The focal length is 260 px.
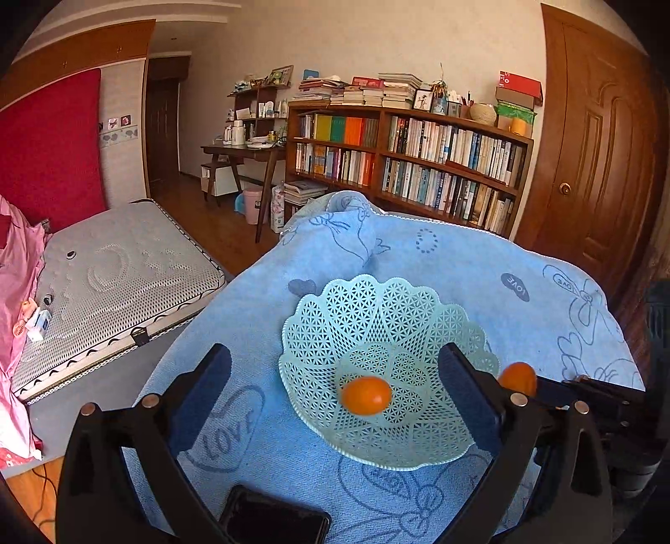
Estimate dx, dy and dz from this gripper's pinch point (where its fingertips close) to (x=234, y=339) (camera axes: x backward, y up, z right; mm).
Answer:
(-79, -23, -86)

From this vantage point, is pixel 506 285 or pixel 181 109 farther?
pixel 181 109

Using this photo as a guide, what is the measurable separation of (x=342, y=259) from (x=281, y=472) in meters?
0.27

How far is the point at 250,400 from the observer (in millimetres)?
170

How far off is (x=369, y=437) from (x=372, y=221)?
32.7cm

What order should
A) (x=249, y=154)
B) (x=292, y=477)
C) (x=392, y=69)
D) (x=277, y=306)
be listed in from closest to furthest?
(x=292, y=477), (x=277, y=306), (x=392, y=69), (x=249, y=154)

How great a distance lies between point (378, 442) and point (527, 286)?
0.44m

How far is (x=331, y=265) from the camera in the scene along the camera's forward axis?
1.080 feet

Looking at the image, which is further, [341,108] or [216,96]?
[216,96]

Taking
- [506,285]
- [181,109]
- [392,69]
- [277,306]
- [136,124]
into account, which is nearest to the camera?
[277,306]

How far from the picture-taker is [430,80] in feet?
3.64

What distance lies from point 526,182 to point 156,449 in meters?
1.56

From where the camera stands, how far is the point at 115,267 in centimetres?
90.6

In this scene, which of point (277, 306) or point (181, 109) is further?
point (181, 109)

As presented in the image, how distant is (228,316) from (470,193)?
1.30m

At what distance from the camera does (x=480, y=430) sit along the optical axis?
0.215 feet

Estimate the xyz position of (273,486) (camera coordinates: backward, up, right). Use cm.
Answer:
(-14.4, -16.4, -4.5)

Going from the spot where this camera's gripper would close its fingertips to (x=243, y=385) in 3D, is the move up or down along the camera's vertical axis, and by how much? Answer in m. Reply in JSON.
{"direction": "down", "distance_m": 0.050}

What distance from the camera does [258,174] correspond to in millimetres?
2617

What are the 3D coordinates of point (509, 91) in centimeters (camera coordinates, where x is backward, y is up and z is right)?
(-77.6, 88.0, 85.6)

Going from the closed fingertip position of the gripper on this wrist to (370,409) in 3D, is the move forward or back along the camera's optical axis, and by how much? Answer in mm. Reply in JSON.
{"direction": "forward", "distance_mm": 66}

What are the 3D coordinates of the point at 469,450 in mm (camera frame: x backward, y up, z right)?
(-179, -171, 132)

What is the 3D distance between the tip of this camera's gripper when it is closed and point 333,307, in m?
0.15

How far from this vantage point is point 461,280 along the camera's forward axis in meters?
0.41

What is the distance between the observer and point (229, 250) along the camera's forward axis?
74.90 inches

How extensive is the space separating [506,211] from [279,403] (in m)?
1.29

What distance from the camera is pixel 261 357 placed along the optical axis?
19.9 cm
